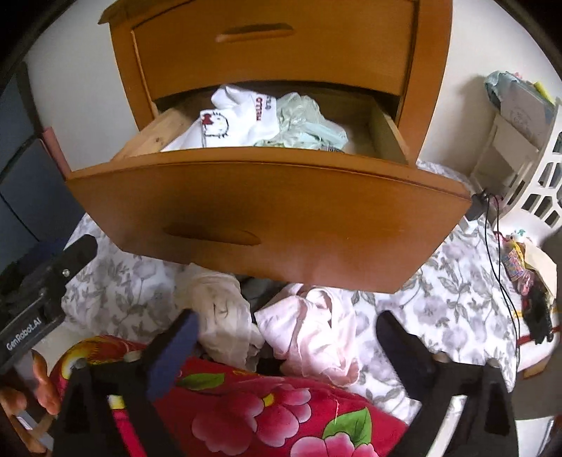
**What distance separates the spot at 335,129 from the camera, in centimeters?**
28.4 centimeters

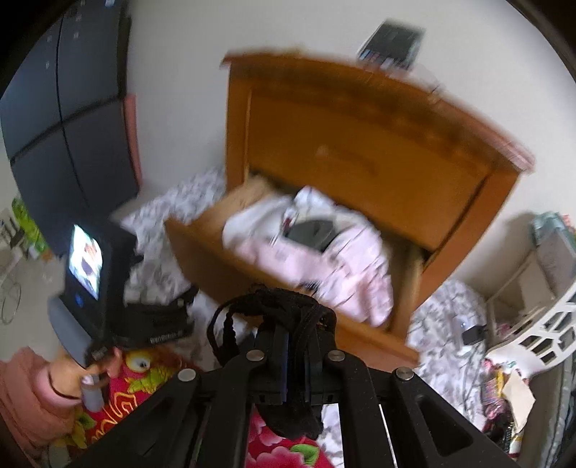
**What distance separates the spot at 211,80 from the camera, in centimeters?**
70.1 centimeters

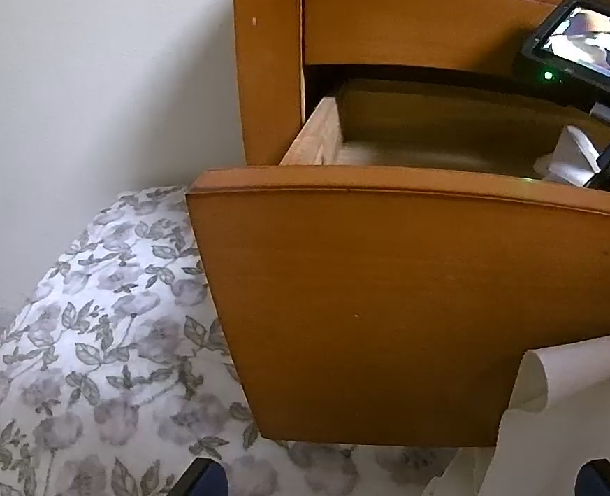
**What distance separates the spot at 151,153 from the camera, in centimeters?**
82.1 centimeters

